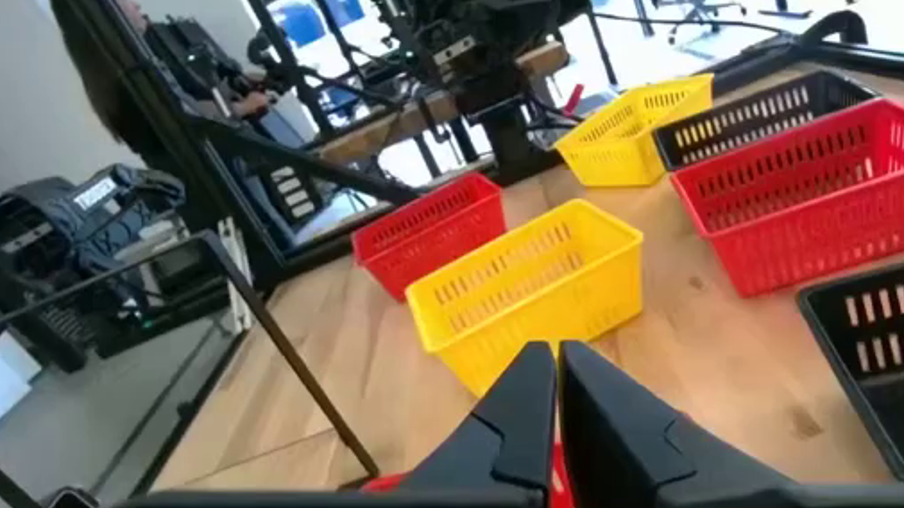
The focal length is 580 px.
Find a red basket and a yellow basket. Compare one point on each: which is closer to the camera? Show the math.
Red basket: at (793, 179), depth ≈ 44.2 cm
Yellow basket: at (607, 149), depth ≈ 61.8 cm
Depths: 44.2 < 61.8
Closer: red basket
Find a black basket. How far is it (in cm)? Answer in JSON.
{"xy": [822, 92], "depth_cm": 53.0}
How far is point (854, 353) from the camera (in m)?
0.278
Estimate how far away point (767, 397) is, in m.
0.295
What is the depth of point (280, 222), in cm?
90.1
